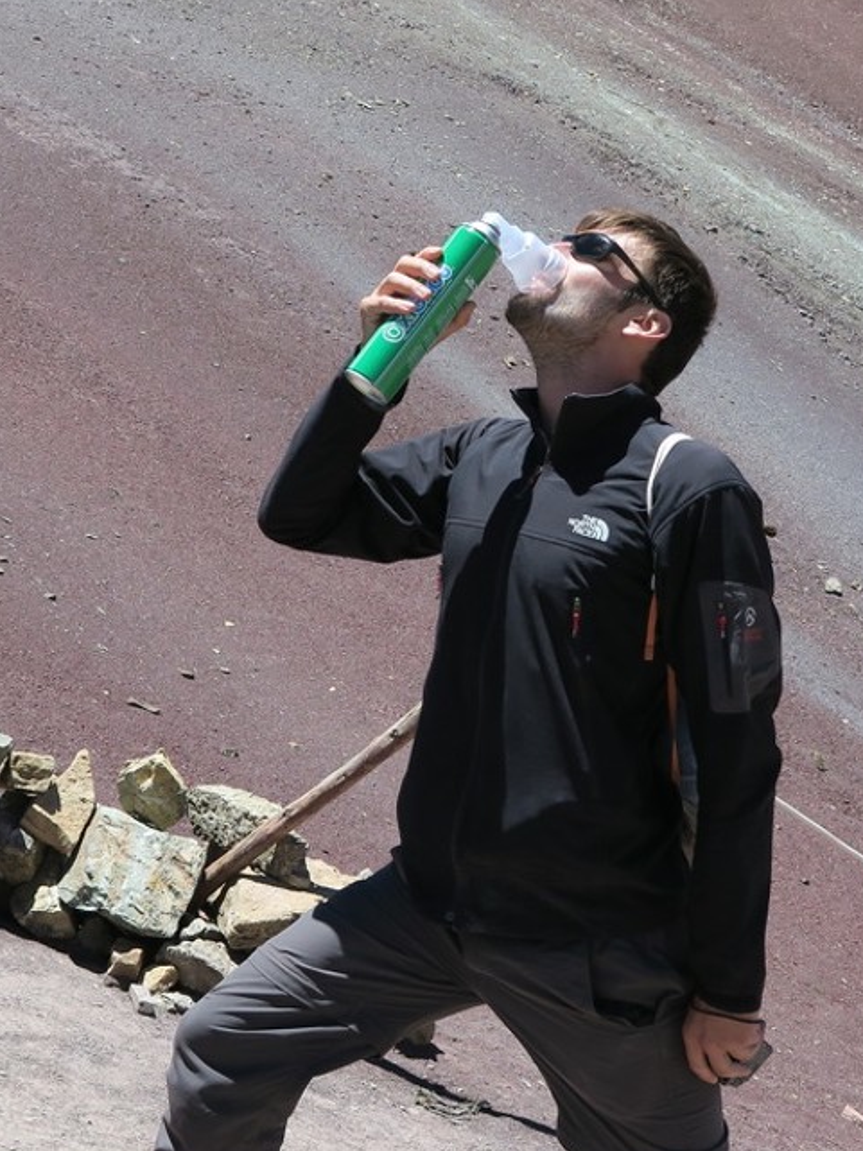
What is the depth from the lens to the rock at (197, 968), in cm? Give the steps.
Edge pixels: (176, 987), (229, 951)
True span parallel to the image plane ≈ 20.3 cm
Apparent span = √((229 - 176)² + (987 - 951)²) = 64 px
Focal length ≈ 2070 px
Distance = focal length × true span / apparent span = 2070 × 20.3 / 64 = 656.6 cm
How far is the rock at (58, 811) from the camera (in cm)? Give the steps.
Edge pixels: (89, 753), (37, 841)
True span parallel to the image plane ≈ 33.5 cm
Apparent span = √((89 - 37)² + (841 - 753)²) = 102 px
Distance = focal length × true span / apparent span = 2070 × 33.5 / 102 = 679.9 cm
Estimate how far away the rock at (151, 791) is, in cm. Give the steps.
Edge pixels: (157, 751), (157, 830)
True span parallel to the image plane ≈ 27.4 cm
Apparent span = 830 - 751 = 79 px
Distance = focal length × true span / apparent span = 2070 × 27.4 / 79 = 717.9 cm
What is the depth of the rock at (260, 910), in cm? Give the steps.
Edge pixels: (229, 952), (315, 893)
True span parallel to the image plane ≈ 33.5 cm
Apparent span = √((315 - 229)² + (952 - 893)²) = 104 px
Distance = focal length × true span / apparent span = 2070 × 33.5 / 104 = 666.8 cm
